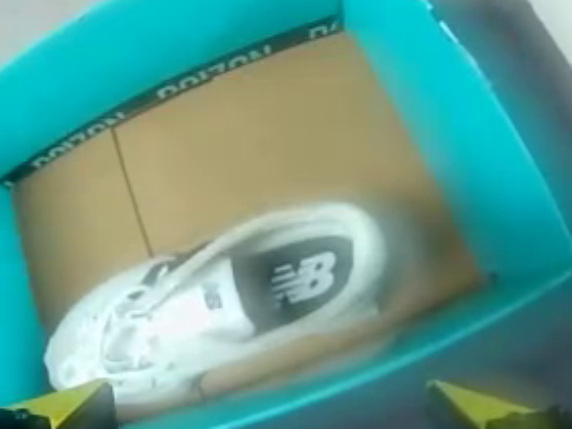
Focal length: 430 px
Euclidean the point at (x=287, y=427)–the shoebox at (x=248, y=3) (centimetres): 34.8
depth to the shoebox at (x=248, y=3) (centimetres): 31.7
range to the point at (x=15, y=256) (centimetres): 37.1
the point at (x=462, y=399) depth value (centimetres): 9.1
